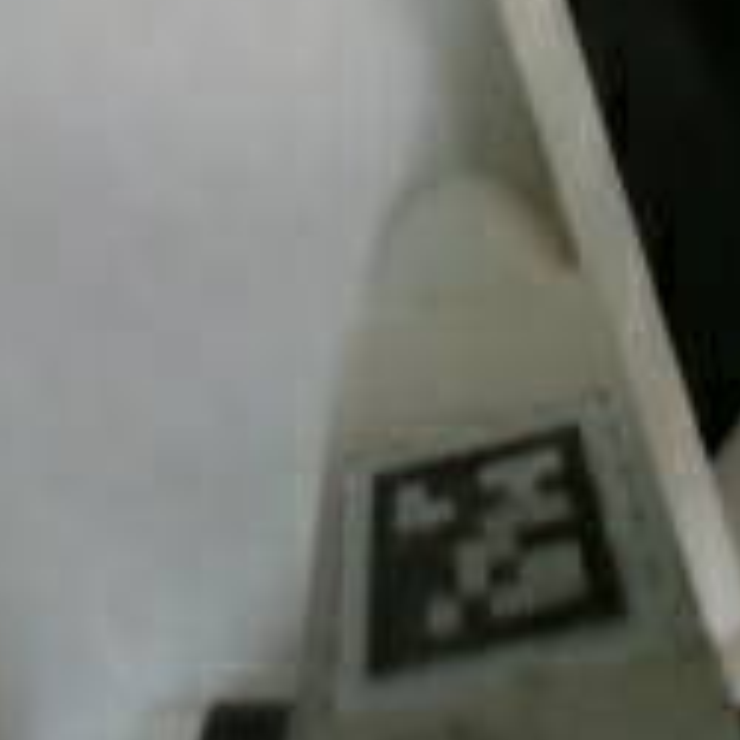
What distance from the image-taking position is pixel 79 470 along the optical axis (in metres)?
0.138

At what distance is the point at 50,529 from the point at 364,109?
58 millimetres

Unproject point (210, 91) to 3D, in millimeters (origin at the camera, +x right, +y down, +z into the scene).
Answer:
(-21, -20, 123)

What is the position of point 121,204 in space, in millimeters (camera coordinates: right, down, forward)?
(-33, -13, 128)

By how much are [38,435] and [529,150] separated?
7.2 cm

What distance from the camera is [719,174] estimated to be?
0.130 m

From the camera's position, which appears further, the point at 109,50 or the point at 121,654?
the point at 121,654

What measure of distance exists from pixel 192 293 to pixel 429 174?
0.034 m

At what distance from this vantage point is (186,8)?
121 millimetres

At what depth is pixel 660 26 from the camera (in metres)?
0.126

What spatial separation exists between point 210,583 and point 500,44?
6.1 centimetres

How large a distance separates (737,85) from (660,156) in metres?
0.012

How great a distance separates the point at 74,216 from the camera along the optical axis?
0.423ft

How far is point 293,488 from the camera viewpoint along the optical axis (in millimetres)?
135

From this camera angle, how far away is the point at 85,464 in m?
0.137

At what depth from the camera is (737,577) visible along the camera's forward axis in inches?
4.67

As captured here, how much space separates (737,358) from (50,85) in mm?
99

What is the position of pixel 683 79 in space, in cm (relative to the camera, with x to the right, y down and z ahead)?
(4.4, -2.3, 12.7)

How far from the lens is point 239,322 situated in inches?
5.13
